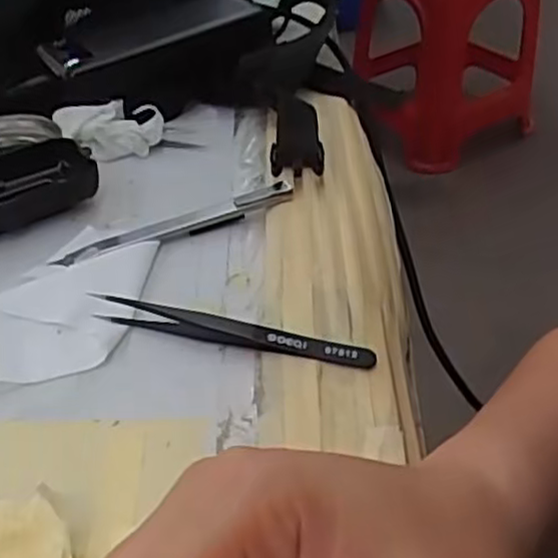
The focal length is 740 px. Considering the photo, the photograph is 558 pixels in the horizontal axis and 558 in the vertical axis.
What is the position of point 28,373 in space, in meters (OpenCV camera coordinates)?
(-0.111, 0.042, 0.318)

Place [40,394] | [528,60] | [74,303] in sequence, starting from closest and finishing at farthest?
[40,394] < [74,303] < [528,60]

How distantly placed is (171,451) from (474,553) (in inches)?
5.74

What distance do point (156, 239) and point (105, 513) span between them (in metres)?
0.163

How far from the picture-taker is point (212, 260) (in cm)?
38.2

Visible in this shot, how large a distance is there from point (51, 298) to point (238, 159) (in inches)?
6.29

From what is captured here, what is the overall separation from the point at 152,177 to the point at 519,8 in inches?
64.70

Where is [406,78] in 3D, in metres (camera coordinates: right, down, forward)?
(0.382, -0.606, 2.340)

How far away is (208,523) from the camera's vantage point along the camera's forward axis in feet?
0.486

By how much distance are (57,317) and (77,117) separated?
18.3 cm

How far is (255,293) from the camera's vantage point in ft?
1.177

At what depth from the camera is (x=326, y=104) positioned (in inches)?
19.41

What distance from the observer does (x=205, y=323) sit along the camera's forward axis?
1.077ft

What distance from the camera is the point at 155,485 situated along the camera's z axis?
0.898ft

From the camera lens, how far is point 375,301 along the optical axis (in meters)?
0.352

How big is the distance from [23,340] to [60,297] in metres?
0.030

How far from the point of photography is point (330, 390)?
1.015 feet

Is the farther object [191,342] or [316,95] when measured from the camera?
[316,95]

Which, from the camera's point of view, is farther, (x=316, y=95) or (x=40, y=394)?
(x=316, y=95)

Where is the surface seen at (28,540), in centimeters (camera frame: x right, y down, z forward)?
(-7.7, 8.1, 21.9)

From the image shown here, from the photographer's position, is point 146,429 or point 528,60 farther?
point 528,60

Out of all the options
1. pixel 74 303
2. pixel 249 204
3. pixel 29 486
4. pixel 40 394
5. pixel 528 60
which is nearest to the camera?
pixel 29 486

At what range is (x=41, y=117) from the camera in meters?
0.489
